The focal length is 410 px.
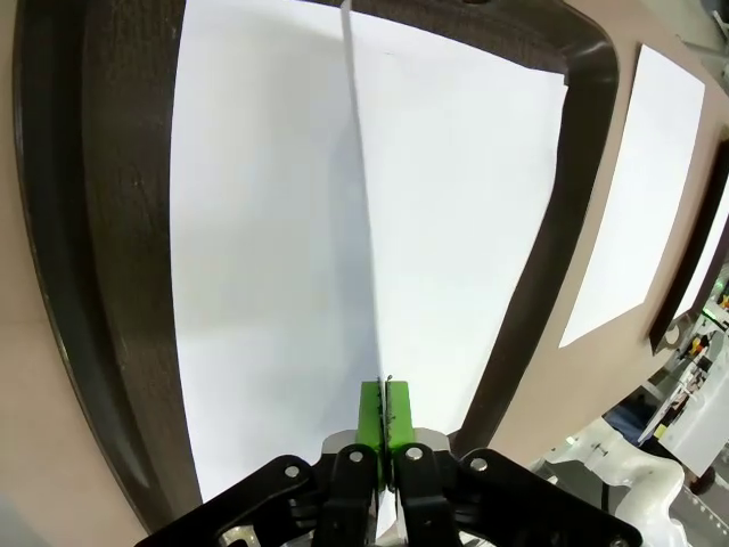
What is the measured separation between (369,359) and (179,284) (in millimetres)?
124

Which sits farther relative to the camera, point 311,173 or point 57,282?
point 311,173

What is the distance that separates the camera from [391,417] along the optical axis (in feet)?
0.38

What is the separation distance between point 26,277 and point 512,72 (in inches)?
9.94

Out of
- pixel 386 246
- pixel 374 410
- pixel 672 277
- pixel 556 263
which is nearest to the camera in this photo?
pixel 374 410

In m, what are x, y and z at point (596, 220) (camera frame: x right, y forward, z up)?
(0.200, 0.306, 0.047)

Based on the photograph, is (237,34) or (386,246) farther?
(386,246)

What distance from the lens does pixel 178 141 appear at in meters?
0.14

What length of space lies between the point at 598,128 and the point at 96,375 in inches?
12.05

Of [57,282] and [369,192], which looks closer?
[57,282]

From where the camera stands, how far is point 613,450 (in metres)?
0.78

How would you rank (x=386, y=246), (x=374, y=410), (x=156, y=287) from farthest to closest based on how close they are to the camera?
(x=386, y=246) > (x=156, y=287) > (x=374, y=410)

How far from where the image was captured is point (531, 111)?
20.8cm

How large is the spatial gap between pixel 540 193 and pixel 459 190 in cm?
7.0

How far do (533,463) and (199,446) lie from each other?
1.794ft

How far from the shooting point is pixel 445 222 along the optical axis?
21.9 centimetres

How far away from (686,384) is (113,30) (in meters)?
2.75

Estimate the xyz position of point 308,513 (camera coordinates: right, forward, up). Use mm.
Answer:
(-13, 91, -60)

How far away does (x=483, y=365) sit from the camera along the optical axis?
0.31 meters

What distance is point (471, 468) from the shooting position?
0.09 metres

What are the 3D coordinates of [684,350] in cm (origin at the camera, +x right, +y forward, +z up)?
(189.3, 184.4, -43.2)

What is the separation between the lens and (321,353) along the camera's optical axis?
0.22 metres

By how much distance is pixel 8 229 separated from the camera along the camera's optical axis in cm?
12.2
